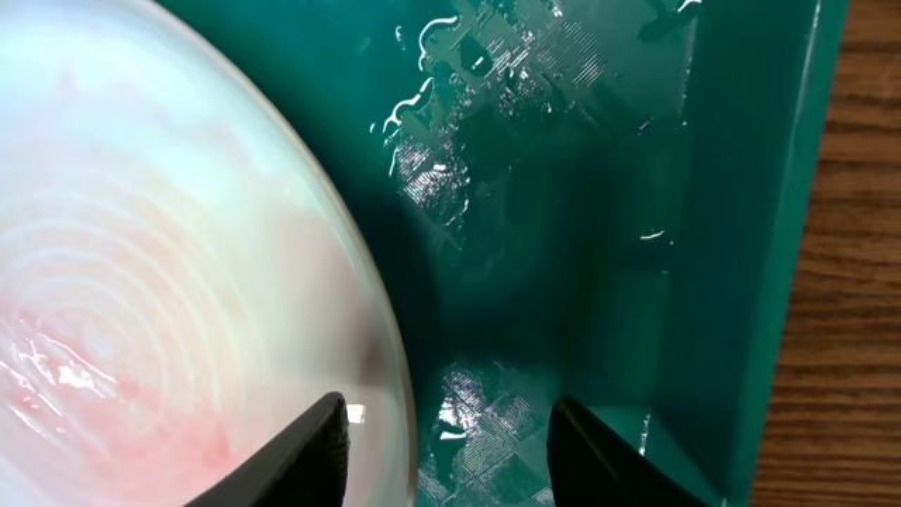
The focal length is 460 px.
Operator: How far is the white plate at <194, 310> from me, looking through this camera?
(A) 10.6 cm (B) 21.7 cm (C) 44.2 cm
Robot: (A)
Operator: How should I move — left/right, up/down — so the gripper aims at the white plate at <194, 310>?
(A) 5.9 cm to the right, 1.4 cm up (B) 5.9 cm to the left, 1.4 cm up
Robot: (B)
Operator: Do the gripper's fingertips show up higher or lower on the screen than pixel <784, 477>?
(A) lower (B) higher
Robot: (B)
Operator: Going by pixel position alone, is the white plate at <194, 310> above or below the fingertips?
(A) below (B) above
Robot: (B)
